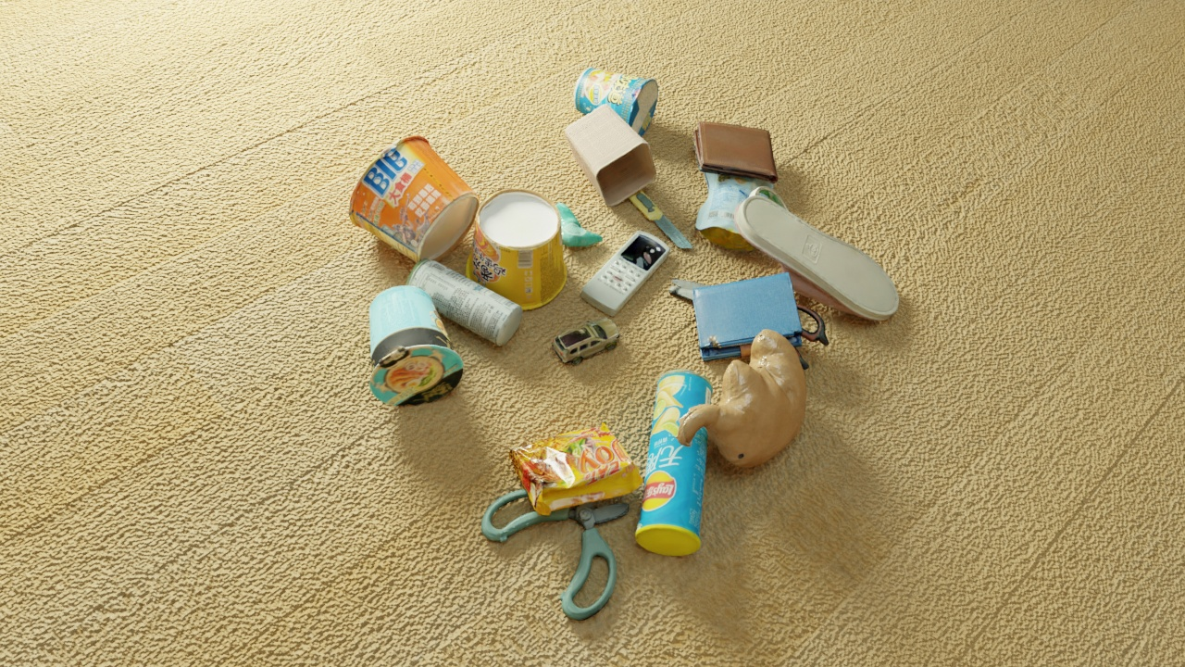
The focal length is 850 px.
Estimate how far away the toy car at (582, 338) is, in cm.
109.5
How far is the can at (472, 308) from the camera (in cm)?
109.1
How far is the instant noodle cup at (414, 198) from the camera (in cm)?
112.6
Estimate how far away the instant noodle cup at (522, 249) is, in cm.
112.2
